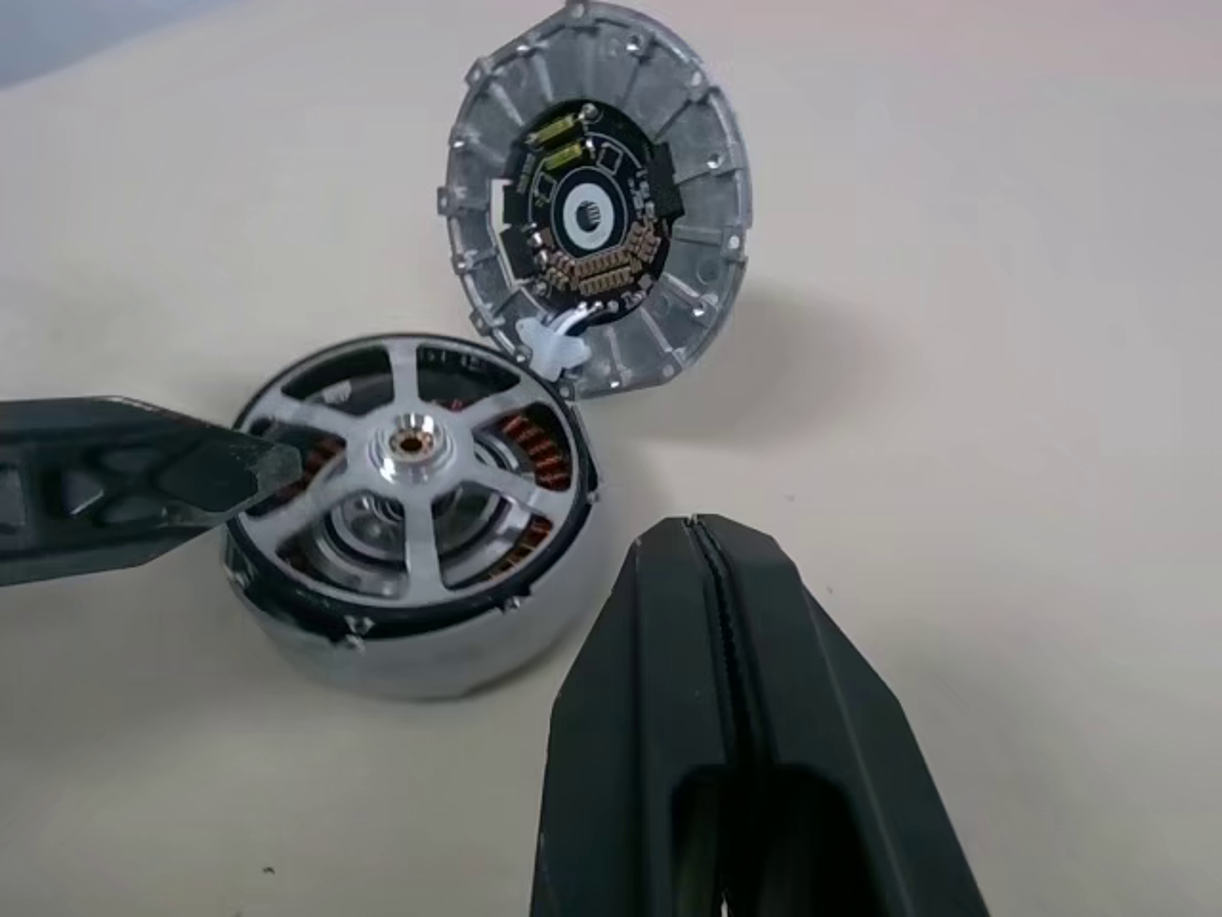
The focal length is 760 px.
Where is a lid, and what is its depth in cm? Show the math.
Position in the image: (596, 195)
Edge pixels: (450, 235), (746, 159)
Size in pixels = √((746 − 450)² + (235 − 159)²) = 306 px
Real size ≈ 8.1 cm
Depth = focal length × real size ÷ size in pixels = 760 × 8.1 ÷ 306 = 20.1 cm
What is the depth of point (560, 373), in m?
0.20
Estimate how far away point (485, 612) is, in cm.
15.6
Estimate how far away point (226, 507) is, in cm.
14.4
